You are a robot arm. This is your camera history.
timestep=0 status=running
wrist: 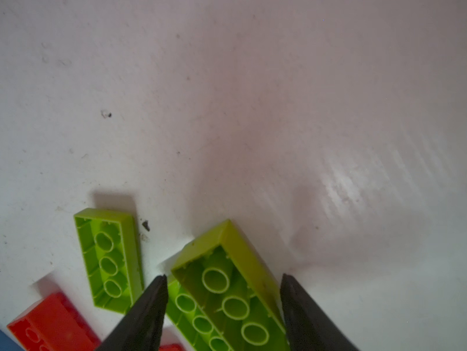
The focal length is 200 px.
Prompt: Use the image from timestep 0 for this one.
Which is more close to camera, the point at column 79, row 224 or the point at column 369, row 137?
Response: the point at column 369, row 137

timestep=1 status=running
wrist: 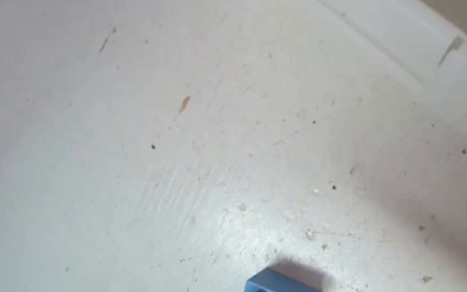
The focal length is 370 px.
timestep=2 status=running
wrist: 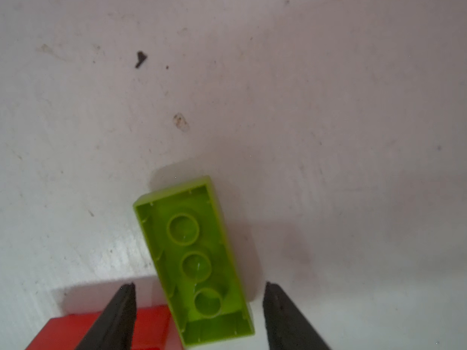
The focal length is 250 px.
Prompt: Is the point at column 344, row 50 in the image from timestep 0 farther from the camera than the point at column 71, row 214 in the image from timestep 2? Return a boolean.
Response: false

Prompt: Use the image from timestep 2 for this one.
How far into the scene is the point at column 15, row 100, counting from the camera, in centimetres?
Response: 9.6cm

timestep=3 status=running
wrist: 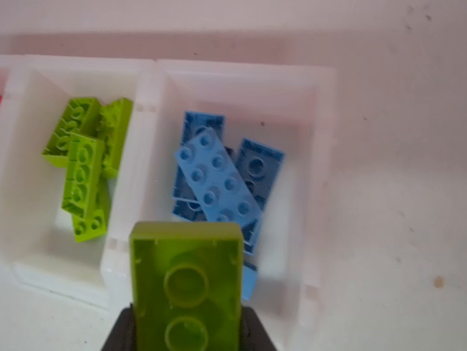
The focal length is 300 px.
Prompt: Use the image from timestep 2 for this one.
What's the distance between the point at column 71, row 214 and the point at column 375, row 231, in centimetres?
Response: 13.3cm

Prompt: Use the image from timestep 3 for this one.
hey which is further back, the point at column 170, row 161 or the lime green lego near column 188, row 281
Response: the point at column 170, row 161

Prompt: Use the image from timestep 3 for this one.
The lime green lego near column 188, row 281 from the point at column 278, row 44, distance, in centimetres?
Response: 25.5cm

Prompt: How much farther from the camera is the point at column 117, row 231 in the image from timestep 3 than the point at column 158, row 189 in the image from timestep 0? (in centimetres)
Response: 8.3cm

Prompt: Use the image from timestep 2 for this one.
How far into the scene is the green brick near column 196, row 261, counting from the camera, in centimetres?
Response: 10.7cm

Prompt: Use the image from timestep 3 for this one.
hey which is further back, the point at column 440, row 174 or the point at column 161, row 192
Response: the point at column 440, row 174

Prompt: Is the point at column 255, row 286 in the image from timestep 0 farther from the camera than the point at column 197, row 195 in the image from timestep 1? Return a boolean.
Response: false

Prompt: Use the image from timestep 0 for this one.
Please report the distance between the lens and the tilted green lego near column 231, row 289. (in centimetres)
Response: 9.2cm

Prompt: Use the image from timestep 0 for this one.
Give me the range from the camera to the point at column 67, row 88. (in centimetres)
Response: 10.0cm

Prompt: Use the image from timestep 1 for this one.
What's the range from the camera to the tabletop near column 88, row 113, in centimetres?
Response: 25.0cm

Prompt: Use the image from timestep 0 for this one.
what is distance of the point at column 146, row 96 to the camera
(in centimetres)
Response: 9.4cm

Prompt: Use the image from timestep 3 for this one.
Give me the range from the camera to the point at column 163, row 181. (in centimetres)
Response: 21.9cm

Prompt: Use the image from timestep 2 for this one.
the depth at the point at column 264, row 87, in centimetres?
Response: 10.0cm

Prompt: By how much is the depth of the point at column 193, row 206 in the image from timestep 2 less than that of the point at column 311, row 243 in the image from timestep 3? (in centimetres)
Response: 8.1cm

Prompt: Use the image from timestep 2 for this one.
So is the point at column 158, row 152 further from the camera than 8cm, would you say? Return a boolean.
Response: true

